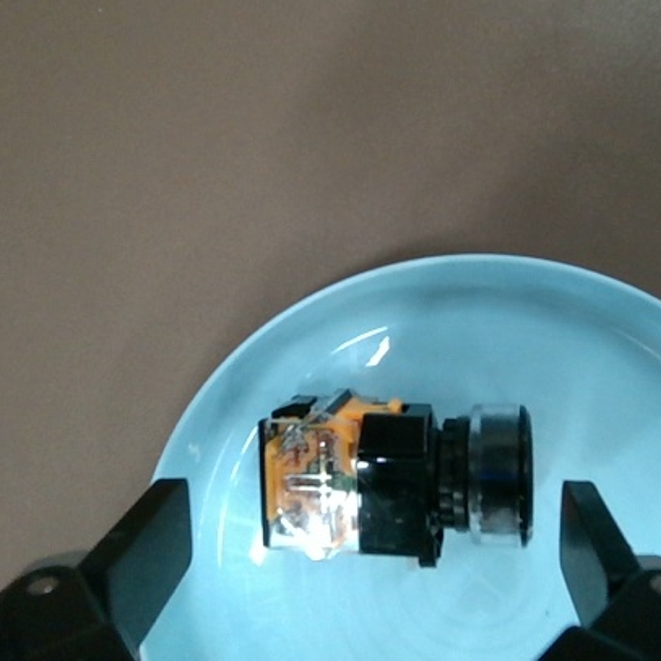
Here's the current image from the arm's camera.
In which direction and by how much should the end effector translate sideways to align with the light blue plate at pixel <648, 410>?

72 mm to the right to line up with the light blue plate at pixel <648, 410>.

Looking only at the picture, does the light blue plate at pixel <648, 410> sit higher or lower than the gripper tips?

The light blue plate at pixel <648, 410> is higher in the picture.

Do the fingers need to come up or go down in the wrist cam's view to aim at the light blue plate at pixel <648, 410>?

Up in the wrist-cam view.

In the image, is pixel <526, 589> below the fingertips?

Yes.

